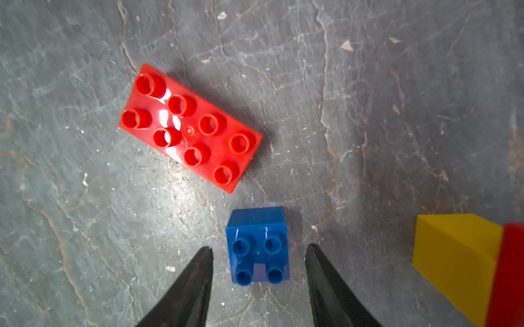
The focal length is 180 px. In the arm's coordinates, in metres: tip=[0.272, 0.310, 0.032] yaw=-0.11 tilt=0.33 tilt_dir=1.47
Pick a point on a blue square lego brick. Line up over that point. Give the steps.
Blue square lego brick: at (255, 229)
Going straight down, the gripper lands at: (259, 262)
Offset right in the image ≈ -0.003 m
Offset up in the image ≈ 0.017 m
Image right, in the arm's axes = (cos(yaw), sin(yaw)) = (cos(-0.11), sin(-0.11)) = (0.994, -0.110)
Image up, in the arm's axes = (-sin(yaw), cos(yaw)) = (0.110, 0.994)
Move = offset right × image right + offset up × image up = -0.003 × (0.994, -0.110) + 0.017 × (0.110, 0.994) = (-0.001, 0.017) m
New position = tip + move = (0.272, 0.310) + (-0.001, 0.017) = (0.271, 0.327) m
Length of the move = √((-0.001)² + 0.017²) = 0.017 m
Lined up to begin with (within 0.02 m)? 0.017 < 0.02, so yes
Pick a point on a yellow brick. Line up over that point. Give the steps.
Yellow brick: at (457, 241)
Going straight down, the gripper lands at: (259, 262)
Offset right in the image ≈ 0.092 m
Offset up in the image ≈ 0.016 m
Image right, in the arm's axes = (cos(yaw), sin(yaw)) = (cos(-0.11), sin(-0.11)) = (0.994, -0.110)
Image up, in the arm's axes = (-sin(yaw), cos(yaw)) = (0.110, 0.994)
Move = offset right × image right + offset up × image up = 0.092 × (0.994, -0.110) + 0.016 × (0.110, 0.994) = (0.093, 0.006) m
New position = tip + move = (0.272, 0.310) + (0.093, 0.006) = (0.365, 0.316) m
Length of the move = √(0.093² + 0.006²) = 0.093 m
Lined up to begin with (within 0.02 m)? 0.093 ≥ 0.02, so no
